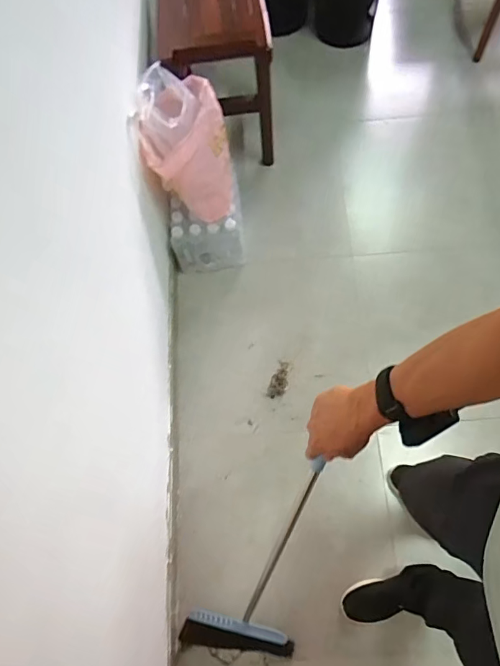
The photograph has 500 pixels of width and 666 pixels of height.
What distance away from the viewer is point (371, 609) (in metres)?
0.998

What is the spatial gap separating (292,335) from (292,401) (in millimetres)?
247

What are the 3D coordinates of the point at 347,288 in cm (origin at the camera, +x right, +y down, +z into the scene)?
(35.6, -15.0, 164.6)

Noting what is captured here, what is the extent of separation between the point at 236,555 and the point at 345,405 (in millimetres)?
799

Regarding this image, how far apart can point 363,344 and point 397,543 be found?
0.635m

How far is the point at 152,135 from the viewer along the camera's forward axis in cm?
125.8

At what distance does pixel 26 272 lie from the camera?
1298 mm

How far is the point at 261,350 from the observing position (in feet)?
4.789

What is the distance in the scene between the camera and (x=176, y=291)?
1.499m

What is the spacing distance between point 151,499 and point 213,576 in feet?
0.867

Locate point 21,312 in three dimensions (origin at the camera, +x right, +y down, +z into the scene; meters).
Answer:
(-0.608, -0.043, 1.245)

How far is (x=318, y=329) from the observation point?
1503mm

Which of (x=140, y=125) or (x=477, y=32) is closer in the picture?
(x=140, y=125)

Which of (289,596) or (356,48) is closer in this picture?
(289,596)

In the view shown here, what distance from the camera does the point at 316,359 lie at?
1.469 m

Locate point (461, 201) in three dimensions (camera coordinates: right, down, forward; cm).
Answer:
(75.7, -45.3, 165.2)

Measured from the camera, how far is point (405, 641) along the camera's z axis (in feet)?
3.279

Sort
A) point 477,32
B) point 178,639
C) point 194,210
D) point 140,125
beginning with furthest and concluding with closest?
point 477,32 → point 194,210 → point 140,125 → point 178,639

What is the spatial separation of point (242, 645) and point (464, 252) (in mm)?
1412

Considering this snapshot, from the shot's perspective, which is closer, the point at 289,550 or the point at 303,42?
the point at 289,550

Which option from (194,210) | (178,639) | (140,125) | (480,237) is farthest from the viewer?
(480,237)

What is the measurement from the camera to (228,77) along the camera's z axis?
1775 mm

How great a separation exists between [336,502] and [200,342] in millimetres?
652
